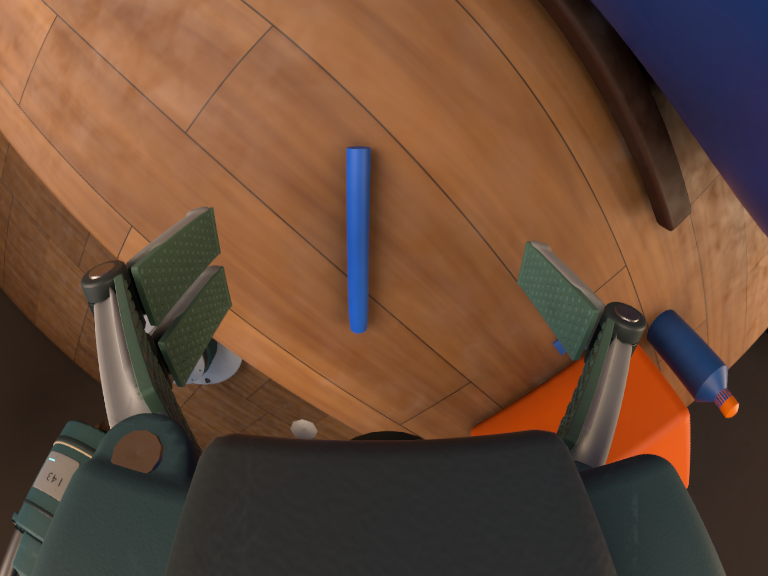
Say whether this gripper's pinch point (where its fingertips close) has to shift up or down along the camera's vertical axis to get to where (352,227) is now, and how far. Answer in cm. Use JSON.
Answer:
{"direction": "up", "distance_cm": 2.7}

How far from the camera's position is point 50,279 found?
1030 mm

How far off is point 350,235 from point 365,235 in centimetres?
1.1

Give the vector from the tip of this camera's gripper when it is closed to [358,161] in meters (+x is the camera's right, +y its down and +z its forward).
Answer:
(-0.011, -0.067, 0.034)

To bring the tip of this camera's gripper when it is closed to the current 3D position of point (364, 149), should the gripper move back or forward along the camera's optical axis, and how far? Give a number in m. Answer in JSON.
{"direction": "forward", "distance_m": 0.031}

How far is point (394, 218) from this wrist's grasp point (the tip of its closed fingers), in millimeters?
82

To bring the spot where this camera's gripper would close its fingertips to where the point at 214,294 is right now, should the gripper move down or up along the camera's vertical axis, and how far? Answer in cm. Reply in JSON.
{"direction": "down", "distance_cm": 1.8}

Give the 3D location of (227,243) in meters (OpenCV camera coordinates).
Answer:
(-0.125, -0.036, 0.251)

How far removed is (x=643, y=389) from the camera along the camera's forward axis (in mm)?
243

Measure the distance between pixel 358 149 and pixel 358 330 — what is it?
0.145 meters

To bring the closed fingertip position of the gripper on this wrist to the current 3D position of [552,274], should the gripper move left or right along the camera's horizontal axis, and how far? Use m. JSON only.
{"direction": "right", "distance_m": 0.085}

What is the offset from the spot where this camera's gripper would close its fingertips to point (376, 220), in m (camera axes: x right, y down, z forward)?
(0.000, -0.035, 0.072)

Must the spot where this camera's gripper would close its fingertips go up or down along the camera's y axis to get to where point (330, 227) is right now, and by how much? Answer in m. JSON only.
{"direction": "up", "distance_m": 0.030}

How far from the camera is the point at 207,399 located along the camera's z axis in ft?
4.575

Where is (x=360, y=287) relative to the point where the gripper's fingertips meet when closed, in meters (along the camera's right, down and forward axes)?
(-0.012, 0.015, 0.083)

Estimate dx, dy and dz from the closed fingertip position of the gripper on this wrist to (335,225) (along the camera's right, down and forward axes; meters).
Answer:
(-0.030, -0.031, 0.073)

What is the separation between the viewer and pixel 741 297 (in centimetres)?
30.8

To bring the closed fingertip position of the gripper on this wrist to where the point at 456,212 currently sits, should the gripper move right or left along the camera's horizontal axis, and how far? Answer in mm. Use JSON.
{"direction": "right", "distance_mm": 60}

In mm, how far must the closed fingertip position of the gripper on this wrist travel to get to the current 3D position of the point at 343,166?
89
